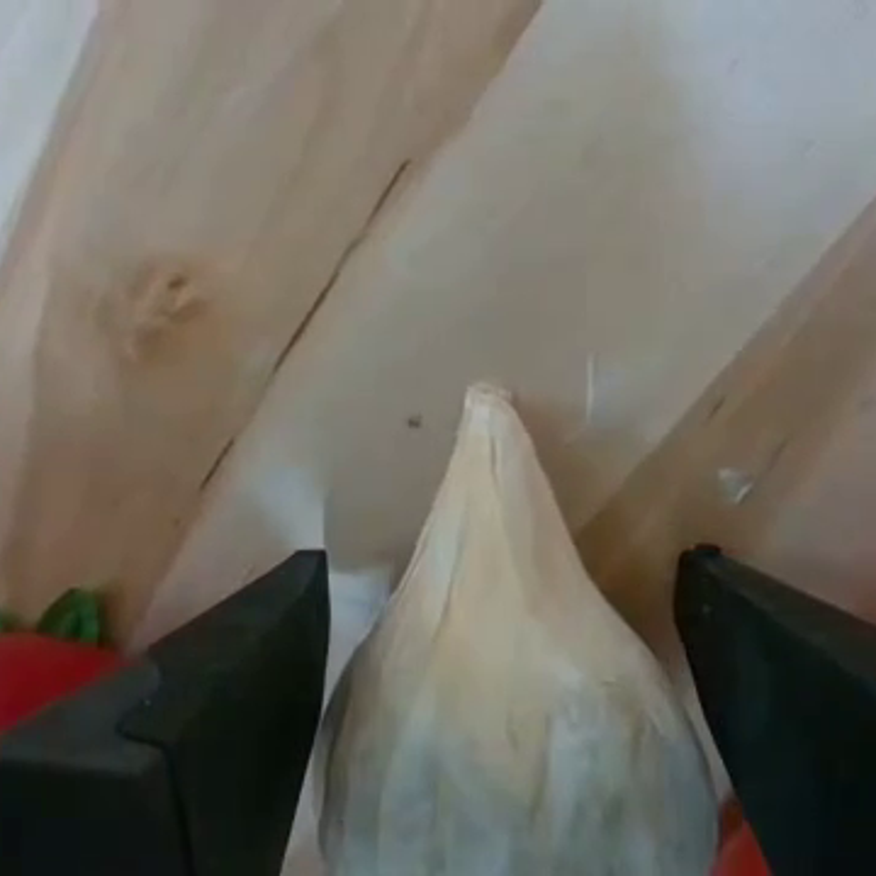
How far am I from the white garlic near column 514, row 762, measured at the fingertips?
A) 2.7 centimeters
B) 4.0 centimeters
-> A)
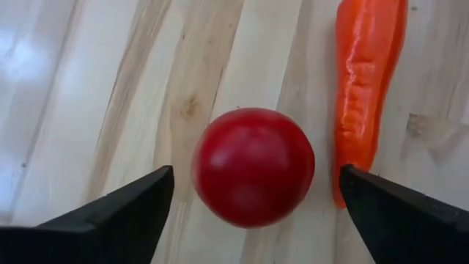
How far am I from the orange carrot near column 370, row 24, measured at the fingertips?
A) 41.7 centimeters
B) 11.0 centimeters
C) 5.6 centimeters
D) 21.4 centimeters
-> B)
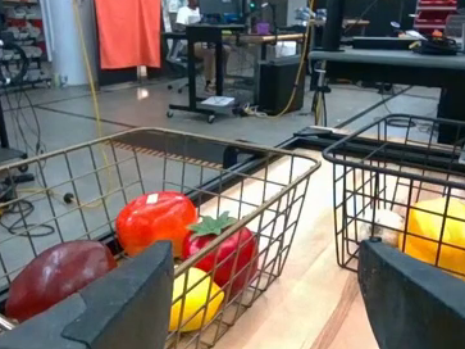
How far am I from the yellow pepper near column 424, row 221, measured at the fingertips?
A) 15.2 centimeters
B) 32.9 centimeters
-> B)
